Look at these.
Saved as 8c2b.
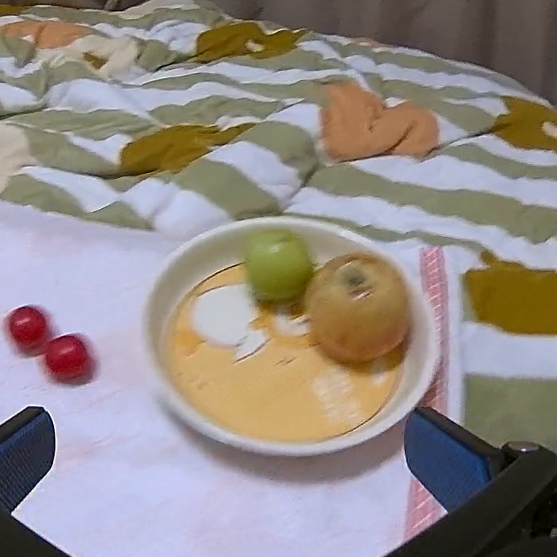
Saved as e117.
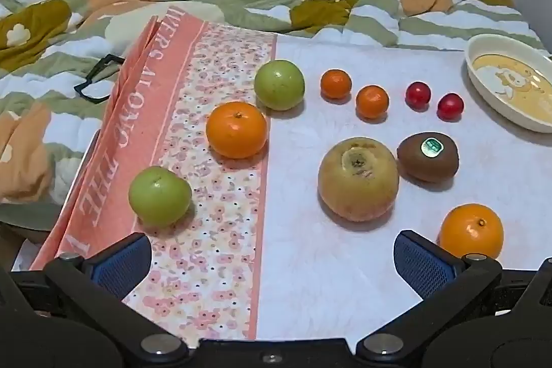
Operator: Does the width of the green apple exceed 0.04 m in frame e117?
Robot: yes
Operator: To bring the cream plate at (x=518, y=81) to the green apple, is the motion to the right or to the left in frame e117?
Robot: left
